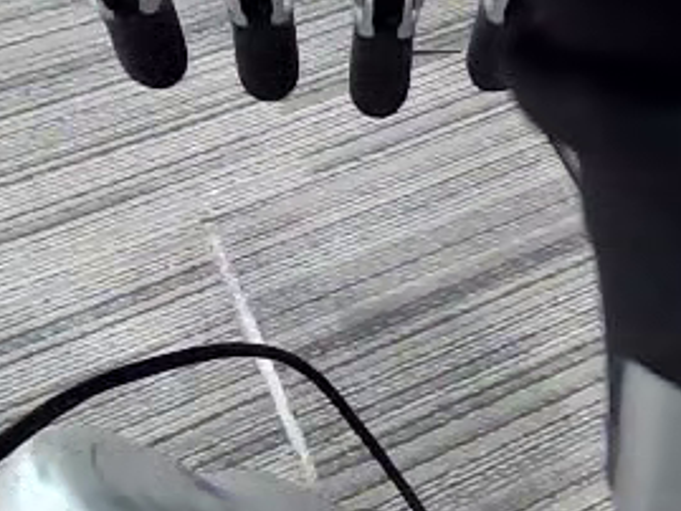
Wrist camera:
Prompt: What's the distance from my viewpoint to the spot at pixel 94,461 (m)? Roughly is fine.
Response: 0.17 m

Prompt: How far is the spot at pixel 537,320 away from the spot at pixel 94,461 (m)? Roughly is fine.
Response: 0.33 m

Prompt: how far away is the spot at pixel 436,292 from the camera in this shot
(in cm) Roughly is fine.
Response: 47 cm

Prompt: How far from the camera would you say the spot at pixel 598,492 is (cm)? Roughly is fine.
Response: 42 cm

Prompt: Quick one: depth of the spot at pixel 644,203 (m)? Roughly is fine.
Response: 0.05 m

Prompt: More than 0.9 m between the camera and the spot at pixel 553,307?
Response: No

